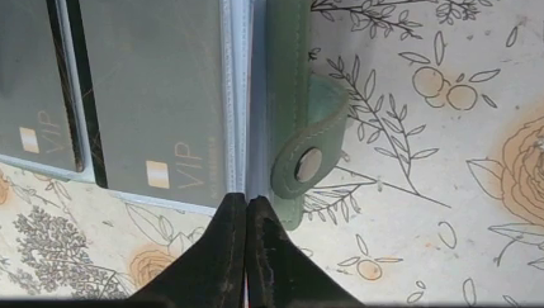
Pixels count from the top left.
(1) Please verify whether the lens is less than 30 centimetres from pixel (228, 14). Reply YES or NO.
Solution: YES
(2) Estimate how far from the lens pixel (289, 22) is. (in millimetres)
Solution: 165 millimetres
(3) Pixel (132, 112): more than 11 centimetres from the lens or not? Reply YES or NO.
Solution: YES
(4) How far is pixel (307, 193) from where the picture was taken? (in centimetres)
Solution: 19.8 centimetres
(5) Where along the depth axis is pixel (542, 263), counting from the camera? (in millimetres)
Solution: 177 millimetres
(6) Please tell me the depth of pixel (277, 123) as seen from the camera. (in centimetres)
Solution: 18.2 centimetres
